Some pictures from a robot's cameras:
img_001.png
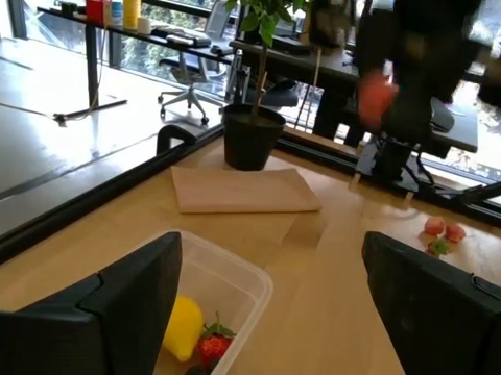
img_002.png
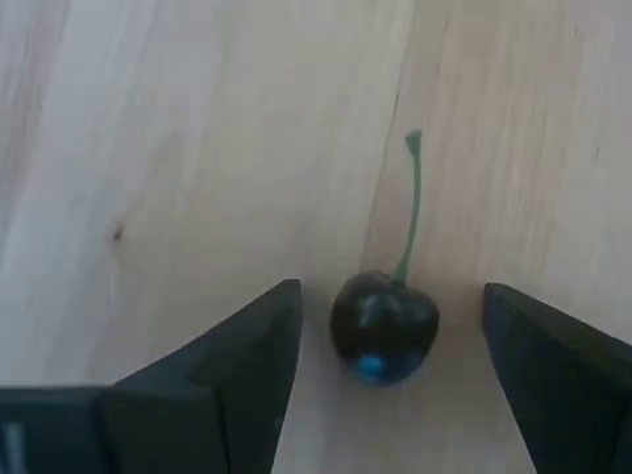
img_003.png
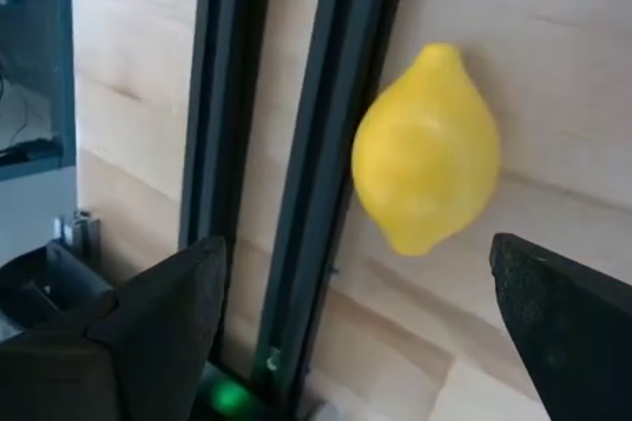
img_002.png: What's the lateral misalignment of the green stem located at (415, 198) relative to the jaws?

Right: 0.4 centimetres.

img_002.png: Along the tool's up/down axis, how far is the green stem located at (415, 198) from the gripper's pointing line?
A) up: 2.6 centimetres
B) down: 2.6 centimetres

A)

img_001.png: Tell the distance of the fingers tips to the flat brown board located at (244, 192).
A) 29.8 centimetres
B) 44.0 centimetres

B)

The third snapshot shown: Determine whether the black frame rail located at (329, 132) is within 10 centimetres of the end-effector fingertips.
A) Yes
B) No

A)

